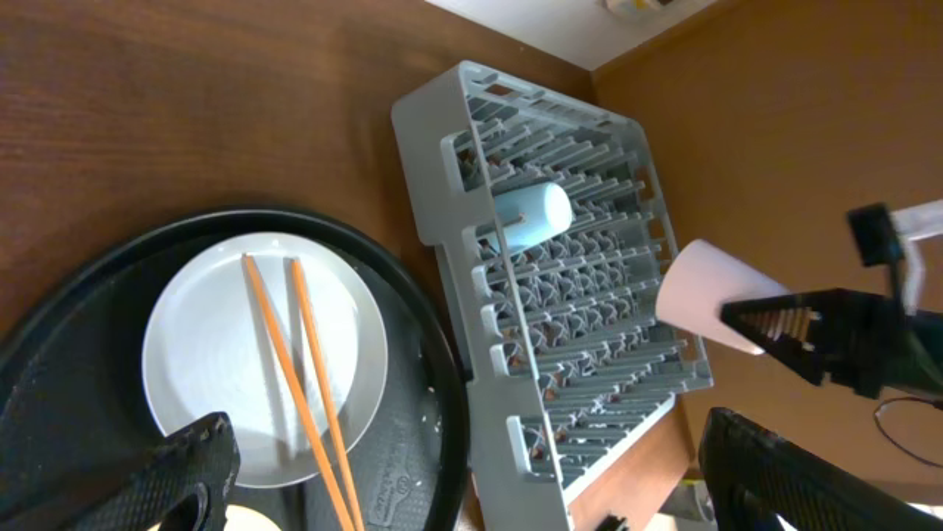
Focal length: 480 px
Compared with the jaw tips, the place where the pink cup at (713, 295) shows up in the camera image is higher.
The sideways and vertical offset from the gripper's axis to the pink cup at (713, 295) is 20cm to the right and 12cm down.
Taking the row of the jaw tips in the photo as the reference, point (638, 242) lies above it.
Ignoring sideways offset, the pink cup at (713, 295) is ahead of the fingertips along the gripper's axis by 27cm.
